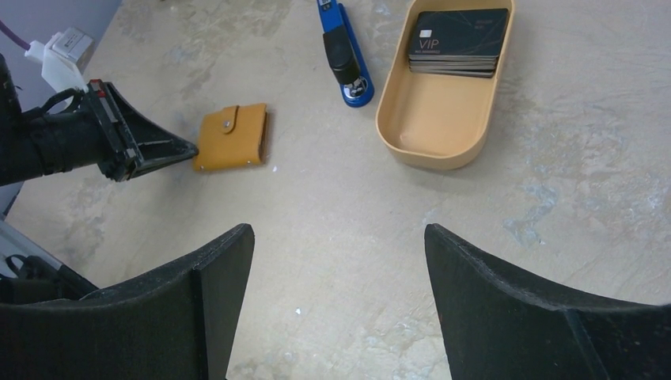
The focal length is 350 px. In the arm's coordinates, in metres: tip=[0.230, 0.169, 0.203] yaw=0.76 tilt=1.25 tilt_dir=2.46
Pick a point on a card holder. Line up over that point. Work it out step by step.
Card holder: pixel (231, 138)
Going straight down, the gripper lands at: (415, 275)
Offset right in the image ~ -0.209 m
Offset up in the image ~ 0.171 m
Image right, in the arm's axes = (cos(yaw), sin(yaw)) = (cos(0.76), sin(0.76)) = (0.725, 0.689)
Image up, in the arm's axes = (-sin(yaw), cos(yaw)) = (-0.689, 0.725)
Move = offset right * image right + offset up * image up = -0.209 * (0.725, 0.689) + 0.171 * (-0.689, 0.725) = (-0.269, -0.020) m
New position = tip + move = (0.230, 0.169) + (-0.269, -0.020) = (-0.039, 0.149) m
Length of the move = sqrt((-0.269)**2 + (-0.020)**2) = 0.270 m
Already lined up (within 0.02 m)? 0.270 >= 0.02, so no
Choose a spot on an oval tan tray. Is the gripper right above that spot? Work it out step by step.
Oval tan tray: pixel (434, 110)
Going straight down, the gripper lands at: (415, 275)
Offset right in the image ~ 0.034 m
Offset up in the image ~ 0.165 m
Image right, in the arm's axes = (cos(yaw), sin(yaw)) = (cos(0.76), sin(0.76)) = (0.725, 0.689)
Image up, in the arm's axes = (-sin(yaw), cos(yaw)) = (-0.689, 0.725)
Move = offset right * image right + offset up * image up = 0.034 * (0.725, 0.689) + 0.165 * (-0.689, 0.725) = (-0.089, 0.143) m
New position = tip + move = (0.230, 0.169) + (-0.089, 0.143) = (0.141, 0.312) m
Length of the move = sqrt((-0.089)**2 + 0.143**2) = 0.168 m
Lined up (within 0.02 m)? 0.168 >= 0.02, so no
